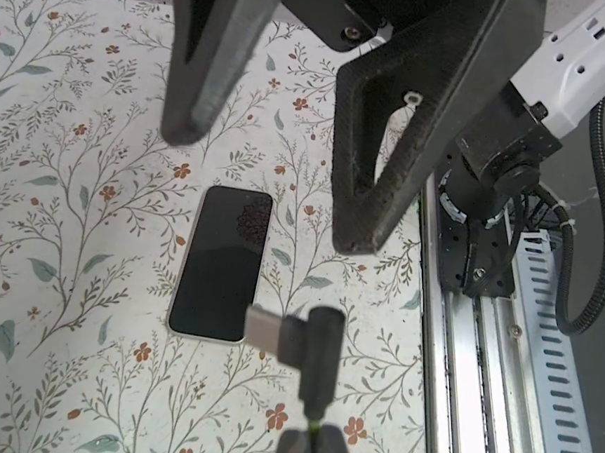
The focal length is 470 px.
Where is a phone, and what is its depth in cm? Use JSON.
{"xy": [220, 264], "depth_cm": 43.8}
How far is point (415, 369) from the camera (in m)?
0.401
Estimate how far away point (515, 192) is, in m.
0.394
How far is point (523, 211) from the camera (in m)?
0.439
